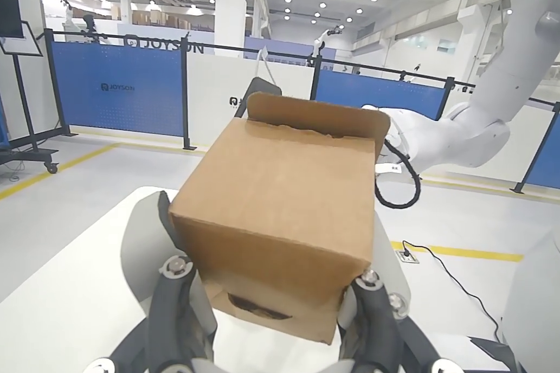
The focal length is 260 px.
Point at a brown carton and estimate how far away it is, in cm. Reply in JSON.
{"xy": [272, 217], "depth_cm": 9.4}
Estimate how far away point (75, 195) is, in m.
1.865
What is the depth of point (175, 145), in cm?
323.2
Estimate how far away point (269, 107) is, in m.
0.134
